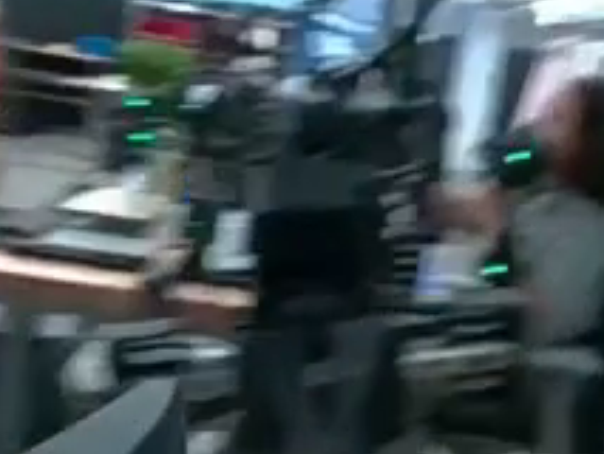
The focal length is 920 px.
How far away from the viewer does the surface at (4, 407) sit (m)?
2.04 m
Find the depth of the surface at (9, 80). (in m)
5.40 m
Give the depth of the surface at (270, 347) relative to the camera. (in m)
0.42 m
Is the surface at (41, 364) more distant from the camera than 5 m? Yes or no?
No
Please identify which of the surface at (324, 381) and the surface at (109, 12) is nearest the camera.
The surface at (324, 381)
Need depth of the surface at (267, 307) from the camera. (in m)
0.42 m
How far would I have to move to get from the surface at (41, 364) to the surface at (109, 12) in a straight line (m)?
3.66 m
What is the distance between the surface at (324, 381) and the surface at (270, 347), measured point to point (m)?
0.03 m
